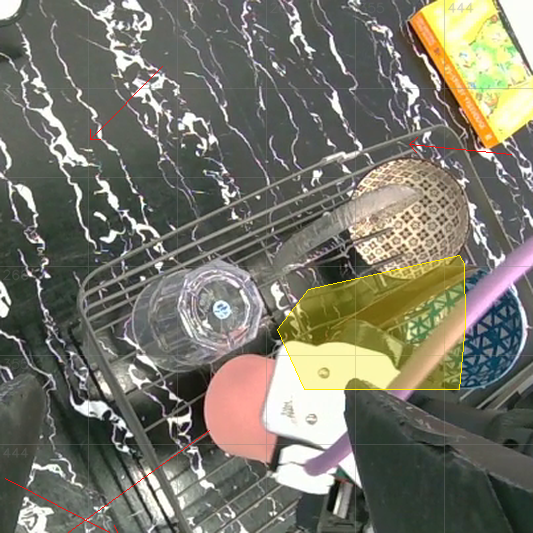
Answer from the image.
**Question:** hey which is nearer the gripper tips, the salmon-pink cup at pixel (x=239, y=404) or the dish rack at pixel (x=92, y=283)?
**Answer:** The salmon-pink cup

